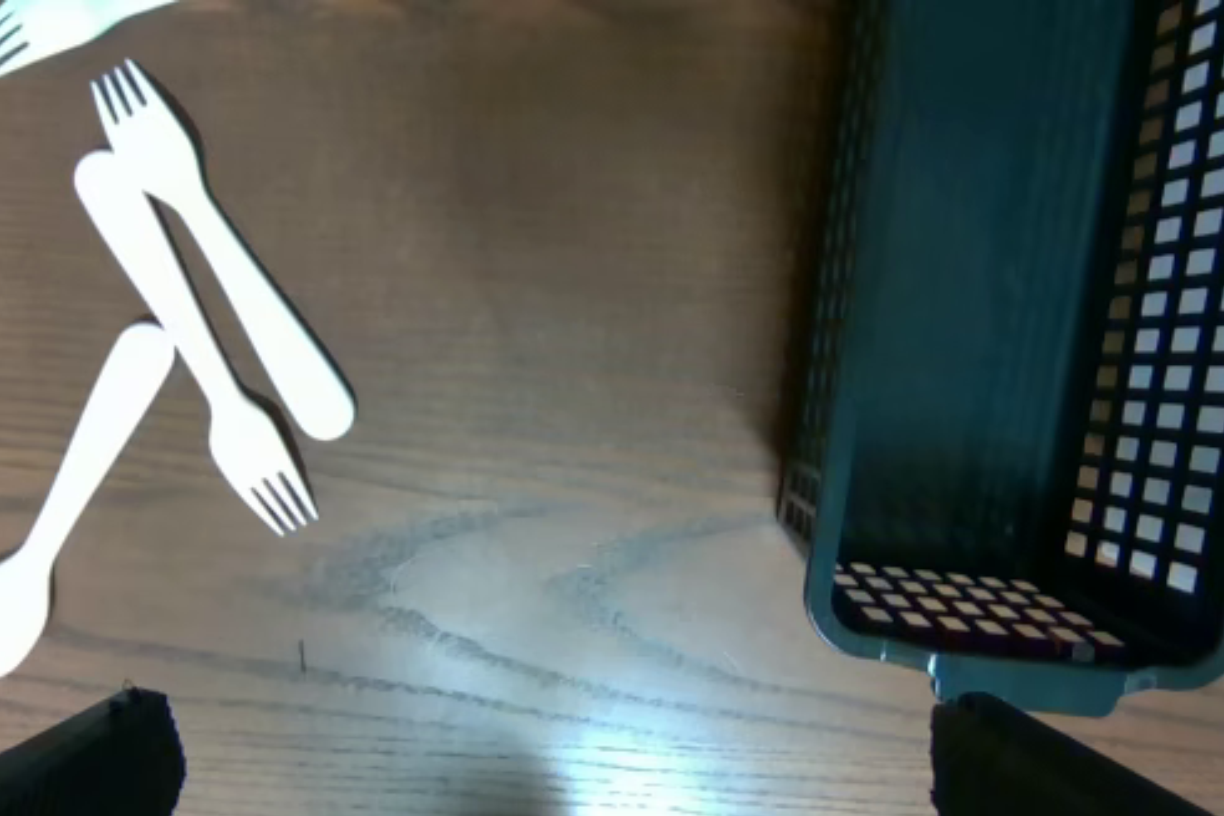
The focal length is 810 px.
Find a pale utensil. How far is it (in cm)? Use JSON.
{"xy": [153, 145], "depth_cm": 30.2}
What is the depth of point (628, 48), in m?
0.30
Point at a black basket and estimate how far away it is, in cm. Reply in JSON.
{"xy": [1080, 212], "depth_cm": 30.1}
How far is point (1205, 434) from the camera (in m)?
0.24
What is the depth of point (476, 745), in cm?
32.7
